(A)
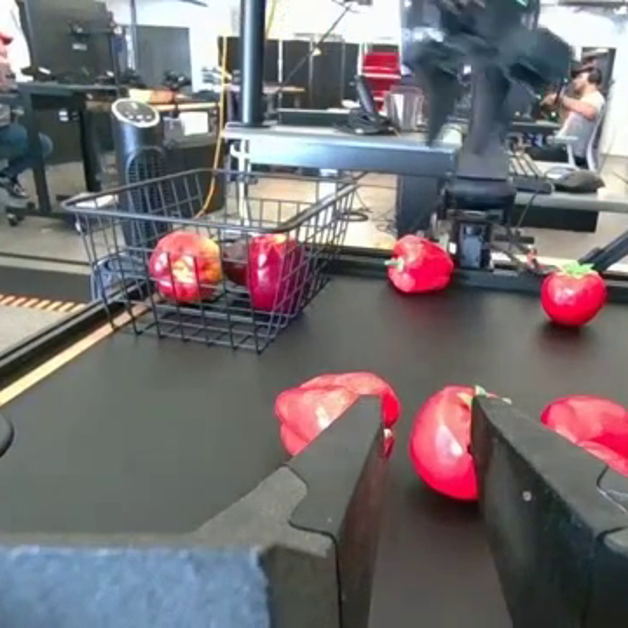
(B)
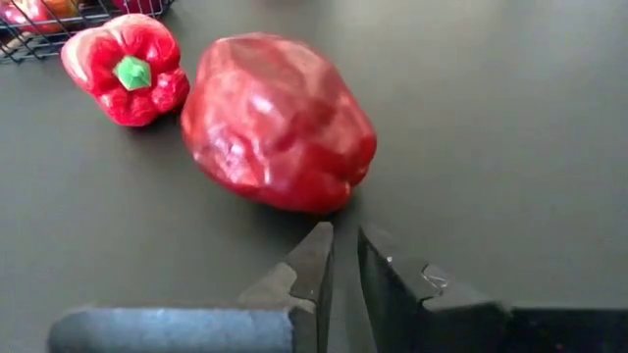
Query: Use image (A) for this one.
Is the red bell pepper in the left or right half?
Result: right
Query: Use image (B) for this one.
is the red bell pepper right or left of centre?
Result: left
